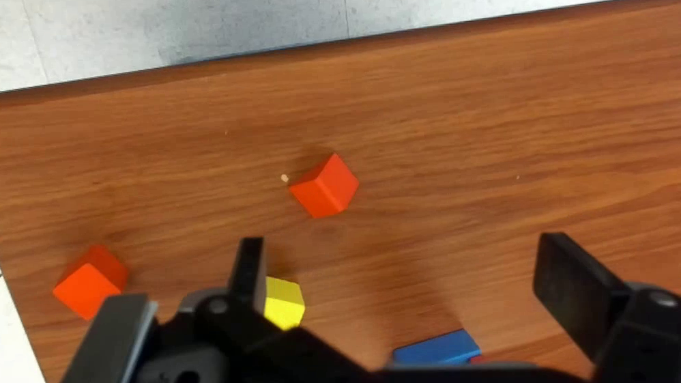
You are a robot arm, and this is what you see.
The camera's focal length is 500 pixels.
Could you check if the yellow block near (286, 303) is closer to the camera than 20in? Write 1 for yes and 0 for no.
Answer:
1
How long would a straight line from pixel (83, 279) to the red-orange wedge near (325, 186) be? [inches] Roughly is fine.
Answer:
6in
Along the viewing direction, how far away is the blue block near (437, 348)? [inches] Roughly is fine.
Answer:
15in
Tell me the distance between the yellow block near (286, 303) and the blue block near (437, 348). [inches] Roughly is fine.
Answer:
5in
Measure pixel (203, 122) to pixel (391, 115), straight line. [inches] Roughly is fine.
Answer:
5in
